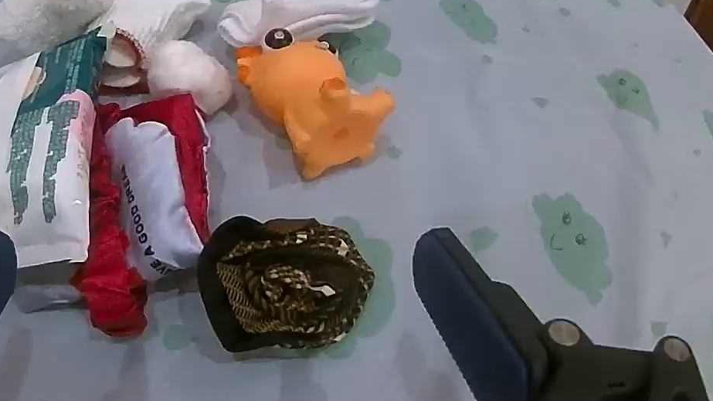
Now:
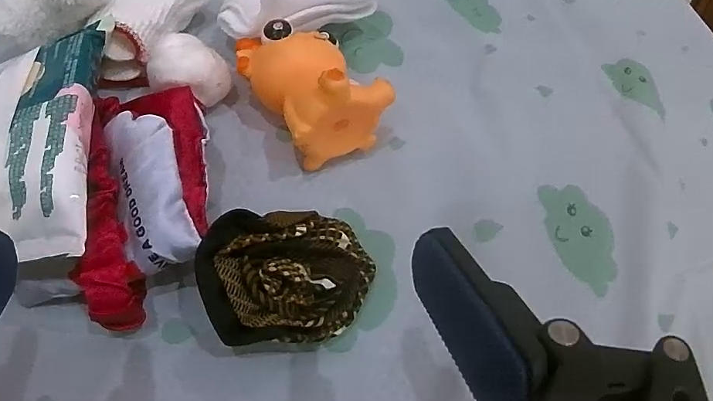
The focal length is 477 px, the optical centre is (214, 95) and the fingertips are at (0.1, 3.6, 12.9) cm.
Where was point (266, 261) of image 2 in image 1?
[268, 268]
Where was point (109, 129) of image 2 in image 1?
[110, 135]
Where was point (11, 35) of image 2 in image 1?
[11, 39]
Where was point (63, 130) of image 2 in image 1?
[65, 136]
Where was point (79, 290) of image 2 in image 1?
[81, 296]
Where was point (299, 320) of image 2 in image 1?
[300, 326]
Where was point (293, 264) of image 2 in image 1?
[294, 271]
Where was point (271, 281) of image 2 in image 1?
[273, 288]
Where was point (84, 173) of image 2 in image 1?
[86, 179]
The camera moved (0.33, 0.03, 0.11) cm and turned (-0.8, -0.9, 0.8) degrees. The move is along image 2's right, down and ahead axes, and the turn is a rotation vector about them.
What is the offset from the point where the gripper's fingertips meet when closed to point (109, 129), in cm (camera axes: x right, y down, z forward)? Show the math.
Match in image 1: (110, 135)
Lens distortion: small
Corrected for the turn = (110, 135) rotated by (0.8, 0.9, -0.8) degrees = (118, 130)
Parallax in x = 118 - 109 = 9 px, too small to triangulate
Estimated depth: about 21.0 cm
Right of the camera = (x - centre x) * depth / focal length = (109 - 214) * 21.0 / 477 = -4.6 cm
Down from the camera = (y - centre y) * depth / focal length = (129 - 95) * 21.0 / 477 = 1.5 cm
Offset = (right, down, depth) - fingertips = (-4.6, 1.5, 21.0) - (0.1, 3.6, 12.9) = (-4.7, -2.1, 8.1) cm
Would closing now pinch that exact spot? no
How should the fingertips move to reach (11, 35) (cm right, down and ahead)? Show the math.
Match in image 1: (11, 39)
Lens distortion: too large to triangulate
Estimated depth: about 24.6 cm
Right of the camera: about -11.3 cm
Down from the camera: about -3.4 cm
Offset = (right, down, depth) - fingertips = (-11.3, -3.4, 24.6) - (0.1, 3.6, 12.9) = (-11.4, -7.0, 11.7) cm
Would closing now pinch that exact spot? no
